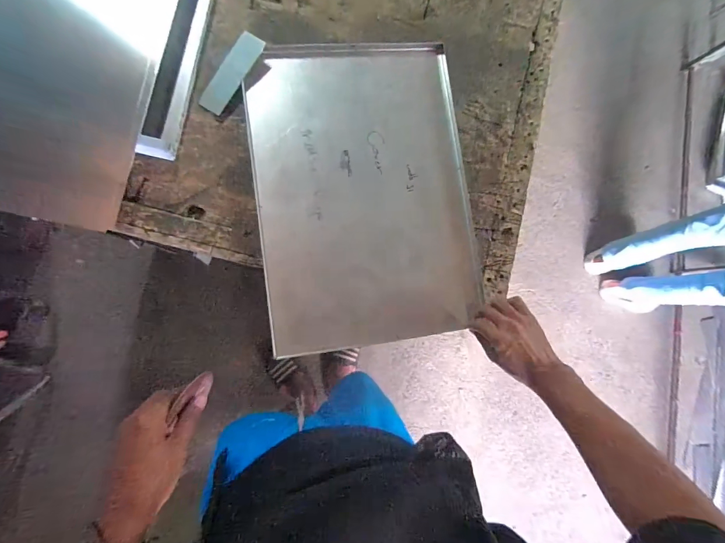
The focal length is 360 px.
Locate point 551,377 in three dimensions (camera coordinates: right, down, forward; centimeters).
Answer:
(25.2, 14.1, 47.8)

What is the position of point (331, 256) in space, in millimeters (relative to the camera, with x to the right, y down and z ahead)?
(-51, -25, 592)

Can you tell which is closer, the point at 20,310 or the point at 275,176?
the point at 275,176

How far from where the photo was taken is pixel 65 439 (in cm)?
126.2

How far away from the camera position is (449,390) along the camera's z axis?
1.410 m

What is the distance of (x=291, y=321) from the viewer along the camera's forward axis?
0.564 metres

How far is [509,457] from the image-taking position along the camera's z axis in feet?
4.670

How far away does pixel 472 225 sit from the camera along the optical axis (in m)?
0.618

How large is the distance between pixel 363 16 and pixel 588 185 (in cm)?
134.1

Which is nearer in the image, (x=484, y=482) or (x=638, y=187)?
(x=484, y=482)

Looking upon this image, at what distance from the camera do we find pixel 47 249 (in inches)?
46.84

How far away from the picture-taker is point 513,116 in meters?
0.653

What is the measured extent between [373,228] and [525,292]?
1.132 meters

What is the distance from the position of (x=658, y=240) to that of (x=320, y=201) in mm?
1311

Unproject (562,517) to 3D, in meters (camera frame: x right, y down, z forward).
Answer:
(0.786, 0.967, 1.410)

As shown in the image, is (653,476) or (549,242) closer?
(653,476)

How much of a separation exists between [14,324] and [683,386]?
2.517 meters

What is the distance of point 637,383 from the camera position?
4.914ft

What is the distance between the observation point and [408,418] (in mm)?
1373

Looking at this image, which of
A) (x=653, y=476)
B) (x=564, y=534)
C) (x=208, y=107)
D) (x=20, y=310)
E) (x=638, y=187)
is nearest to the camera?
(x=653, y=476)

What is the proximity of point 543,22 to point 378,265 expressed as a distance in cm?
56.4

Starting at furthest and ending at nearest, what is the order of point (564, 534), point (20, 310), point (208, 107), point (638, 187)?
point (638, 187), point (564, 534), point (20, 310), point (208, 107)

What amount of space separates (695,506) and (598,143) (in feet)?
5.545
